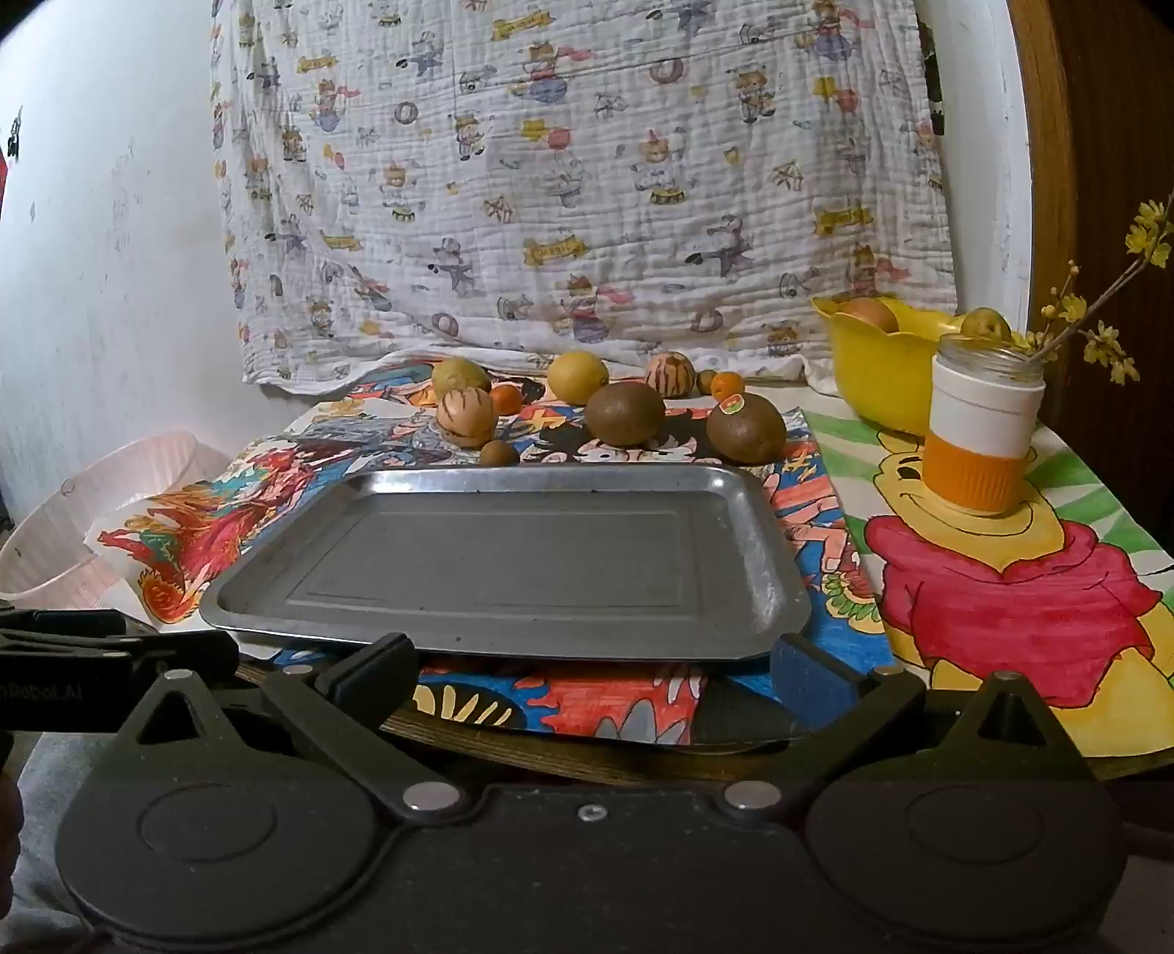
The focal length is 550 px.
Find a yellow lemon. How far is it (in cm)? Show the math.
Location: (578, 376)
Endpoints: (555, 396), (597, 356)
Size in pixels = √((597 - 555)² + (396 - 356)²) = 58 px
Actual size ≈ 5.7 cm
Distance from the camera = focal length · actual size / size in pixels = 550 · 5.7 / 58 = 54.1 cm
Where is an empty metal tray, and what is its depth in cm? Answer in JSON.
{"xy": [514, 558], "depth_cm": 30.2}
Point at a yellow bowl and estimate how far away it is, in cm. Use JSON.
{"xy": [877, 368], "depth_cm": 39.1}
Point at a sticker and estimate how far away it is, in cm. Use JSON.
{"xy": [731, 403], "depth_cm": 39.4}
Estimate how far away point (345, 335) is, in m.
0.678
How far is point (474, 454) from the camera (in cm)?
44.9
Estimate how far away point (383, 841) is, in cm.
4.6
